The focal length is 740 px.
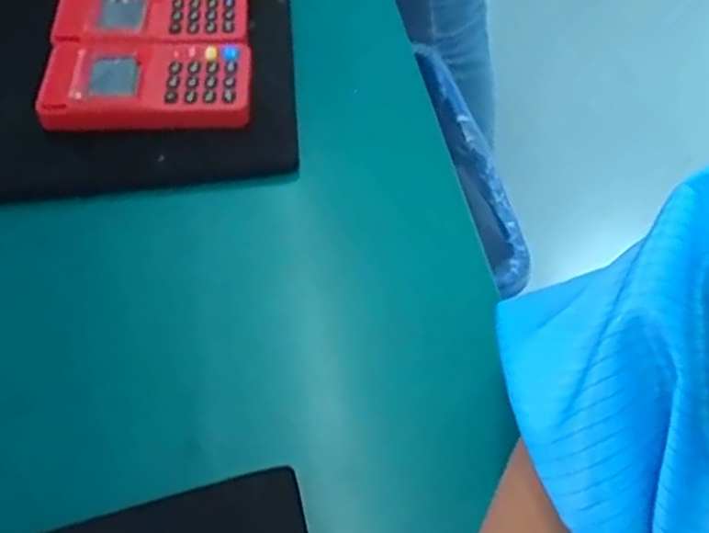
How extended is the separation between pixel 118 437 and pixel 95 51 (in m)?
0.23

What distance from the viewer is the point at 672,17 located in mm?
2028

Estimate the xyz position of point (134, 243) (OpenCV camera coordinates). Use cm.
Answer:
(-13.3, -1.4, 44.3)

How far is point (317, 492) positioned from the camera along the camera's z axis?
0.46 meters

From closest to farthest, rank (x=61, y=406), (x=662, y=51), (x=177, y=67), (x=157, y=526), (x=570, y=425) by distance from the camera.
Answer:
(x=570, y=425), (x=157, y=526), (x=61, y=406), (x=177, y=67), (x=662, y=51)

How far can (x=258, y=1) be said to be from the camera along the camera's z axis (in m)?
0.52

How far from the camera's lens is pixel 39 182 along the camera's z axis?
0.43 metres

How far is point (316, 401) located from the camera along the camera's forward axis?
473mm

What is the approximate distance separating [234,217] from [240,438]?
13.7 cm

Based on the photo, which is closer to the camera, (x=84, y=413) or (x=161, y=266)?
(x=84, y=413)

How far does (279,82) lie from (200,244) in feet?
0.39

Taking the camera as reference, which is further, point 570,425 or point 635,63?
point 635,63

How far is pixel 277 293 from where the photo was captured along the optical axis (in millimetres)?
477

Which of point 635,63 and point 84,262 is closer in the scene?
point 84,262

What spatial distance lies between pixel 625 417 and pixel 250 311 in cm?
28.2

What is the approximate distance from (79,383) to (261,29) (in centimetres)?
26.1

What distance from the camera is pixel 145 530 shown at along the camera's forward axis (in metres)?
0.30

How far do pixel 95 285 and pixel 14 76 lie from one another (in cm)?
14.1

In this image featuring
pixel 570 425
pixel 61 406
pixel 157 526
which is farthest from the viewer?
pixel 61 406

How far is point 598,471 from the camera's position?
0.757ft

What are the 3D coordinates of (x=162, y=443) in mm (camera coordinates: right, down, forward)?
(-110, 101, 421)

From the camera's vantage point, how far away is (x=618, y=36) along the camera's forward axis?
207.9cm

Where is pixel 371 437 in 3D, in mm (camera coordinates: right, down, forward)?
(11, 112, 479)
